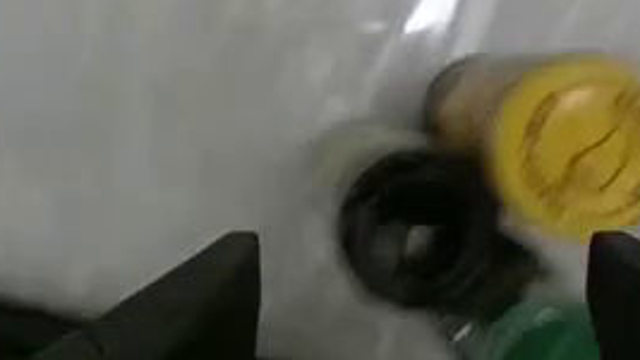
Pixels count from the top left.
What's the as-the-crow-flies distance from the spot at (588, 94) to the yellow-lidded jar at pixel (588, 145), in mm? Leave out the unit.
13

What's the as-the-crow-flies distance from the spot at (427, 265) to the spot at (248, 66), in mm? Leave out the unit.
119

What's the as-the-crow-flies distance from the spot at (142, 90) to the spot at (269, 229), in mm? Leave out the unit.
73

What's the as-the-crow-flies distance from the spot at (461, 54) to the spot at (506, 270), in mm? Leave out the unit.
112

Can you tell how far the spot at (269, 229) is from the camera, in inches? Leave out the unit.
12.2

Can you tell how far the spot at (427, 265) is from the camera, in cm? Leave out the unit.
21.9

